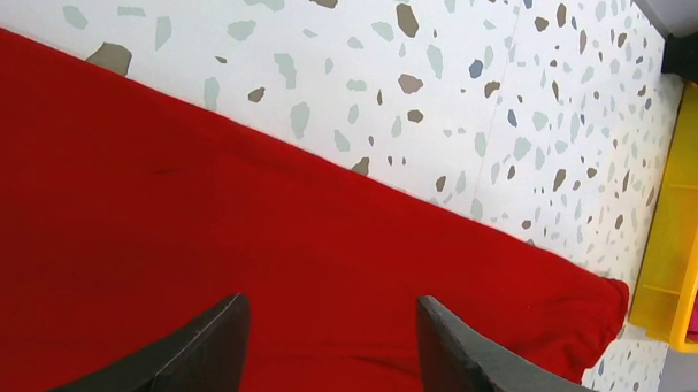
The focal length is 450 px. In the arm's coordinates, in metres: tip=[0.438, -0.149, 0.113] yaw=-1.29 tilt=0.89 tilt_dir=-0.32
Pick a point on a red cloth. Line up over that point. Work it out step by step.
Red cloth: at (135, 208)
Going straight down, the gripper lands at: (225, 254)
Gap right in the picture ≈ -0.041 m
Gap up in the picture ≈ 0.025 m
Picture right, in the arm's axes = (cos(yaw), sin(yaw)) = (cos(-1.29), sin(-1.29)) = (0.277, -0.961)
Picture up, in the arm's axes = (-sin(yaw), cos(yaw)) = (0.961, 0.277)
Move = gap right × picture right + gap up × picture up = -0.041 × (0.277, -0.961) + 0.025 × (0.961, 0.277) = (0.013, 0.046) m
Target = tip + move = (0.438, -0.149) + (0.013, 0.046) = (0.451, -0.103) m
Distance to move = √(0.013² + 0.046²) = 0.048 m
Lined up already (within 0.02 m)? 0.048 ≥ 0.02, so no
